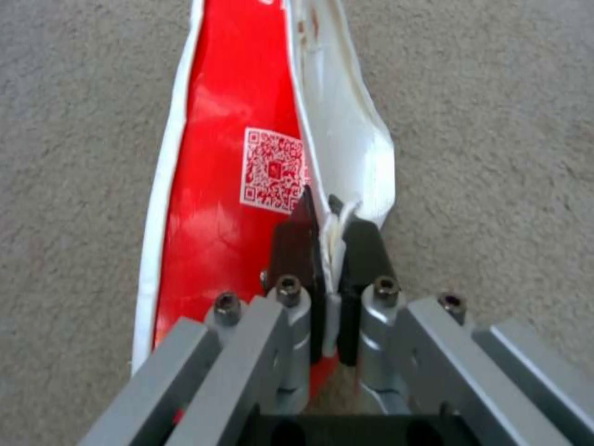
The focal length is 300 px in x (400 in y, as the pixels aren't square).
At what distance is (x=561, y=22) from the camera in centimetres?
16.3

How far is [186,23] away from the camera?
15.7 centimetres

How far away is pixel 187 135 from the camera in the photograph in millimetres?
142

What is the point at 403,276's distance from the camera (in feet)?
0.39

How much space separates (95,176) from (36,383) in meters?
0.06

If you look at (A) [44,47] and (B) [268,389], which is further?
(A) [44,47]

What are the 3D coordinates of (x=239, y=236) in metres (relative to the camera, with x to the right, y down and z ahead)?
(-0.025, 0.004, 0.128)

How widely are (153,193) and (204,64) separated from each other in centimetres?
5.5

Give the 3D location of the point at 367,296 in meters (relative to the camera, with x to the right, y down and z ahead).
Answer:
(0.021, 0.017, 0.094)

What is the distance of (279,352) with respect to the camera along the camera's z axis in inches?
3.21

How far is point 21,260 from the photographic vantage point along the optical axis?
116 mm

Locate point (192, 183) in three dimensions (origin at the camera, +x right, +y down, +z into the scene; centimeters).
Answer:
(-4.7, -1.4, 13.5)

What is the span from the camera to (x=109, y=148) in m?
0.13

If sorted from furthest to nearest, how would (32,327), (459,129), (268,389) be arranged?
(459,129) > (32,327) > (268,389)

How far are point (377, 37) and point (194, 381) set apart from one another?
0.475 ft

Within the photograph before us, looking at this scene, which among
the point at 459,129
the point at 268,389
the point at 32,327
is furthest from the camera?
the point at 459,129

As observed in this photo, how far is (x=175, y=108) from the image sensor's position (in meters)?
0.15

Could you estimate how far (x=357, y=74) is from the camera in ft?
0.48

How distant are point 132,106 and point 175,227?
0.05m

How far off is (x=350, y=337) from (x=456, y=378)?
41mm

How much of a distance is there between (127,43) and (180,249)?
86 mm

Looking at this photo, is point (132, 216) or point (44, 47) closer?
point (132, 216)
